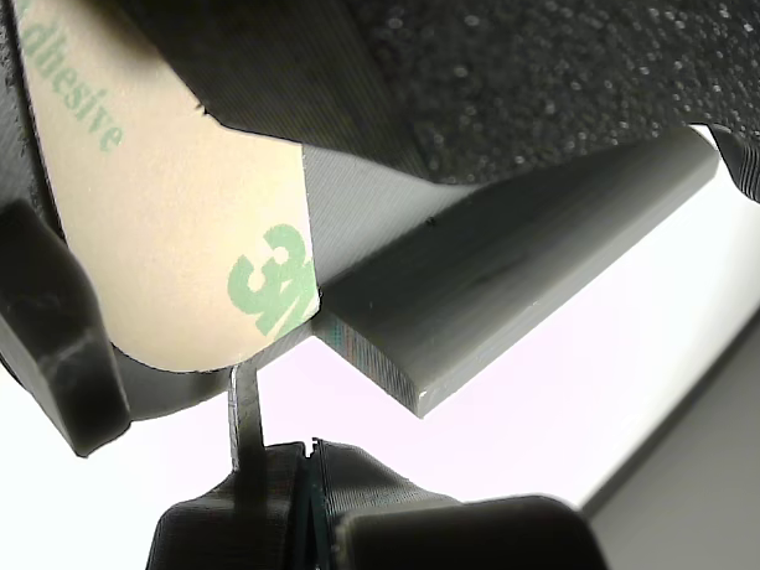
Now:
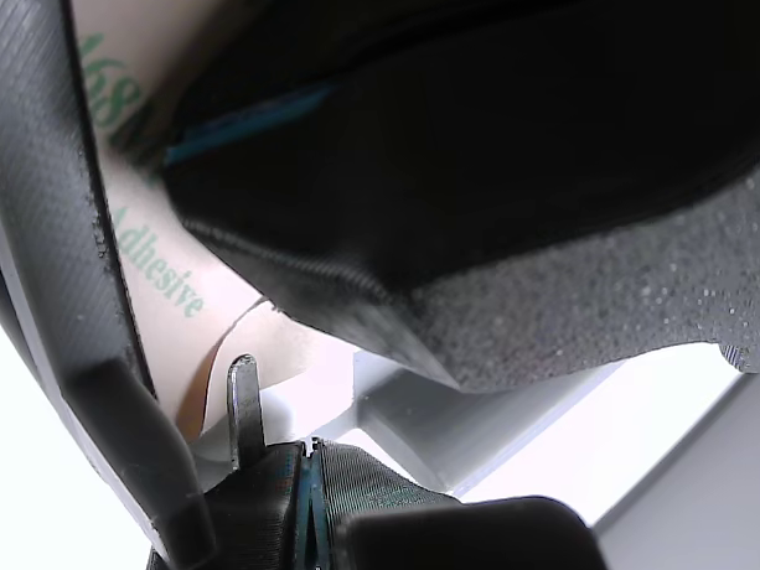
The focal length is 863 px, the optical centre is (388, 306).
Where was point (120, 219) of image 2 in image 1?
[24, 10]
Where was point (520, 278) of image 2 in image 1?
out of view
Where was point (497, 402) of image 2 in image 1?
[474, 293]
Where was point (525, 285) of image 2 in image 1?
out of view
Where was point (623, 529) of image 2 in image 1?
[606, 516]
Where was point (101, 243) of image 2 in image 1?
[3, 45]
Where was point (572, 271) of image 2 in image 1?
out of view
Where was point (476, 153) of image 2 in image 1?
out of view
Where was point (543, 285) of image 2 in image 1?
out of view
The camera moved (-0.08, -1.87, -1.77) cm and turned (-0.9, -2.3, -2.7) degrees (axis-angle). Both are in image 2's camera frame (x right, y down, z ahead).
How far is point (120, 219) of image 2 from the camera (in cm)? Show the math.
Same point in image 1: (24, 10)
Lens distortion: too large to triangulate
Depth by eye ≈ 7.9 cm
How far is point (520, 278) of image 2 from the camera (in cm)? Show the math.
Same point in image 1: out of view, so can't triangulate
Depth by eye ≈ 5.9 cm
